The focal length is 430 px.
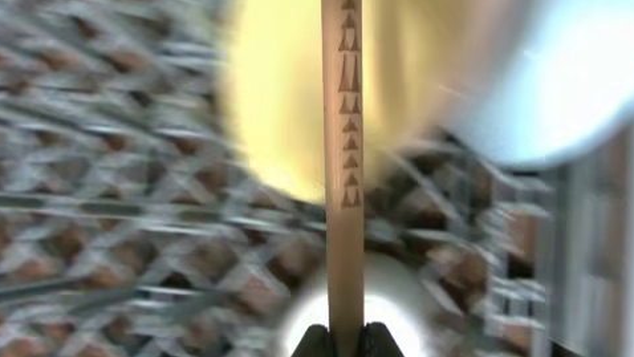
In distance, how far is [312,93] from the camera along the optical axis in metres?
0.164

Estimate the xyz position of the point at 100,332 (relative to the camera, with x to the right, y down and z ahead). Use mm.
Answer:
(-142, 101, 284)

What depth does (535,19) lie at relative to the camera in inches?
6.13

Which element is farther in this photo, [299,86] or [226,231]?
[226,231]

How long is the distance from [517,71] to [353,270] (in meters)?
0.121

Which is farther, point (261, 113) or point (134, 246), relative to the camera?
point (134, 246)

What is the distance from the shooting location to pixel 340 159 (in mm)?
83

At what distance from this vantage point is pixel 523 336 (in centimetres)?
24.8

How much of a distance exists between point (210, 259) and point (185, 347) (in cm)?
5.8

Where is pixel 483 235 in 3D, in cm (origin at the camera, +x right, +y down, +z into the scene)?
(10.1, 3.4, 25.5)

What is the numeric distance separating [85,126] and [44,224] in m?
0.072

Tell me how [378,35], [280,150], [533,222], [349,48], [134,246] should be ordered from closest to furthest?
[349,48] → [378,35] → [280,150] → [533,222] → [134,246]

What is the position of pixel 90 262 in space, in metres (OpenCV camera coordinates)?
(-0.151, 0.056, 0.292)

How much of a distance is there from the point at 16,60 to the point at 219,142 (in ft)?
0.535

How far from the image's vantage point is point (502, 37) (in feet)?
0.524

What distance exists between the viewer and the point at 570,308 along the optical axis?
0.208 meters

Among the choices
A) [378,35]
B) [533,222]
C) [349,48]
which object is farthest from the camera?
[533,222]

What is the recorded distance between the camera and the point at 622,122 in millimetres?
176

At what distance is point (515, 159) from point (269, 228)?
0.151m

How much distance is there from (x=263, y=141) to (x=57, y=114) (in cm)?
19.3

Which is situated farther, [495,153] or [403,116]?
[495,153]

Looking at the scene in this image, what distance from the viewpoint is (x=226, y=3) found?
29.4 centimetres

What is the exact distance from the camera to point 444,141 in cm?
26.3
